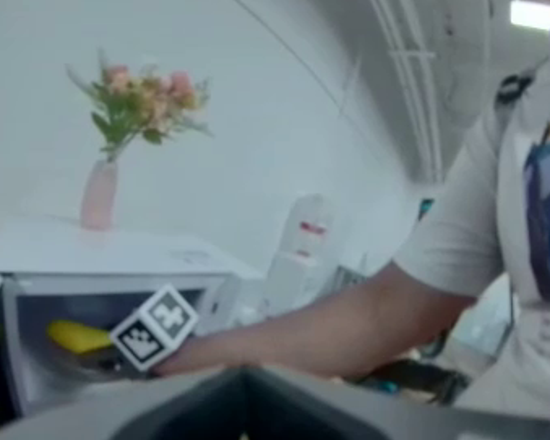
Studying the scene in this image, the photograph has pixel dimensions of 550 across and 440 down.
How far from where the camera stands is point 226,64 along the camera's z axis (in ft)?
3.784

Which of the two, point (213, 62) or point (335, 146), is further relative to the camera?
point (335, 146)

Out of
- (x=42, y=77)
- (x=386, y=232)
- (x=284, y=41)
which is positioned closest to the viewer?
(x=42, y=77)

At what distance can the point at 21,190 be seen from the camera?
2.001ft

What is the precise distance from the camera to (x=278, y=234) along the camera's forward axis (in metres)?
1.887

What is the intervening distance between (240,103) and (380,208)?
2.996 m

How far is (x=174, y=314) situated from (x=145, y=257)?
114mm

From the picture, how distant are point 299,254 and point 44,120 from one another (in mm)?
1708

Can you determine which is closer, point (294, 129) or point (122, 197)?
point (122, 197)

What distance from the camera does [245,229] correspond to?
158.9 cm

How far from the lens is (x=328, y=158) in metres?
2.159

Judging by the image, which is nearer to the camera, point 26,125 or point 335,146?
point 26,125

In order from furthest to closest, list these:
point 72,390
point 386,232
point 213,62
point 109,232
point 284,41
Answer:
point 386,232
point 284,41
point 213,62
point 109,232
point 72,390

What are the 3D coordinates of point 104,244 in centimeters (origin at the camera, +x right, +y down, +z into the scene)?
(-26.9, 3.5, 32.9)

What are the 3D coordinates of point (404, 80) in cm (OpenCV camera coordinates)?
(130.8, -139.1, 220.3)

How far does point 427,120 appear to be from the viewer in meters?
2.825

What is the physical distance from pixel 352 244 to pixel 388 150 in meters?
1.433

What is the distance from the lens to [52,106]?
2.079 ft

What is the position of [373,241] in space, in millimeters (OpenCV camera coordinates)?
(1588, 318, 3843)

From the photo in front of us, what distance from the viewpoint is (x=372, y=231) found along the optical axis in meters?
3.632

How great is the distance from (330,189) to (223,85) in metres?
1.445

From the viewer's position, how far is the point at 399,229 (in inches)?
195.35

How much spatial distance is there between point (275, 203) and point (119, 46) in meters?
1.305
